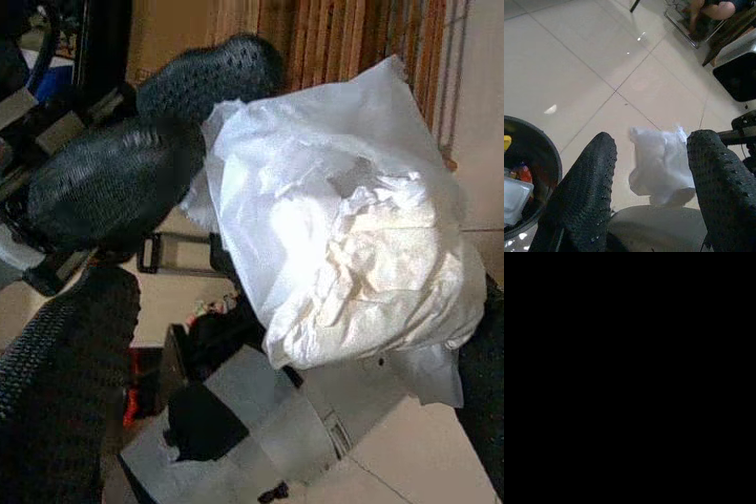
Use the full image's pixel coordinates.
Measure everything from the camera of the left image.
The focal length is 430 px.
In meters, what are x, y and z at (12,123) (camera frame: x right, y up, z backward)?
(-0.079, 0.042, -0.138)

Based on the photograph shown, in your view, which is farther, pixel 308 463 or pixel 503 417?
pixel 308 463

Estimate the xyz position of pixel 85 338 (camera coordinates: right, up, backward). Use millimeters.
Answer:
(-29, -15, -74)

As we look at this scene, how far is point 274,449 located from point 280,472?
0.059 ft

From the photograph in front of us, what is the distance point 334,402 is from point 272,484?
68 mm

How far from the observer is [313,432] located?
289 millimetres

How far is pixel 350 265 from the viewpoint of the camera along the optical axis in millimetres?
68

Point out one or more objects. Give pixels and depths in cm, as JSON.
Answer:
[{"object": "wad", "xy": [352, 241], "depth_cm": 6.9}]

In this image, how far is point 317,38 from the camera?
31.86 inches

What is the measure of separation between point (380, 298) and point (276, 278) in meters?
0.018

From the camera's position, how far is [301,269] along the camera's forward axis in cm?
7.1

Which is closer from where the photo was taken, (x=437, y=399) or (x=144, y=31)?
(x=437, y=399)

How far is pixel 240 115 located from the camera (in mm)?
84

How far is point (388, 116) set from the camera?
0.077 m

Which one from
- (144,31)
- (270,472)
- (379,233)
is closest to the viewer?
(379,233)

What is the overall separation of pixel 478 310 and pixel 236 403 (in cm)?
24.1

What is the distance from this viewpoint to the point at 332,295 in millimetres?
68

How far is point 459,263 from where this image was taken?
0.068 meters
